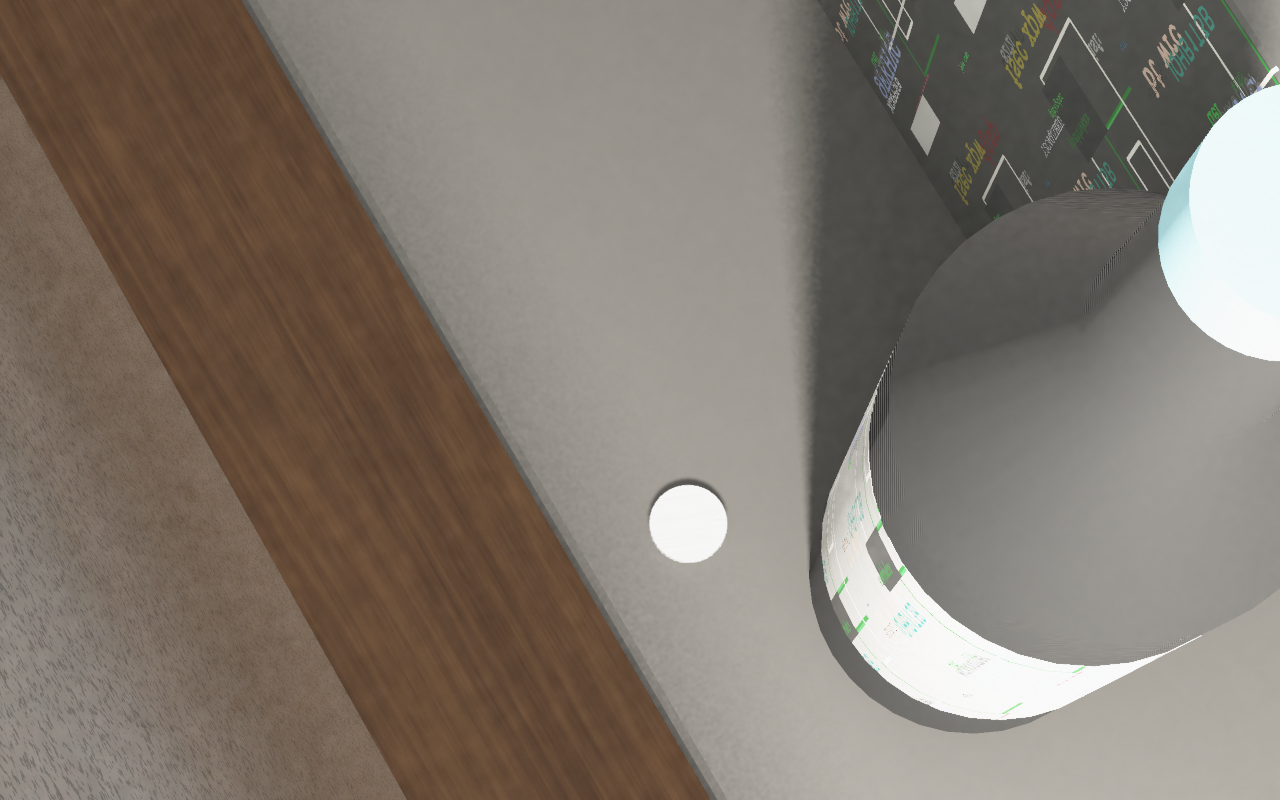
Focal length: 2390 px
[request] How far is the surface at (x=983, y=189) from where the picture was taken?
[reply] 555 mm.
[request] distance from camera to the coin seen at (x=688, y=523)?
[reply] 573 mm.
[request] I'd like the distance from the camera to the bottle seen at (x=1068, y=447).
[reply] 350 mm.
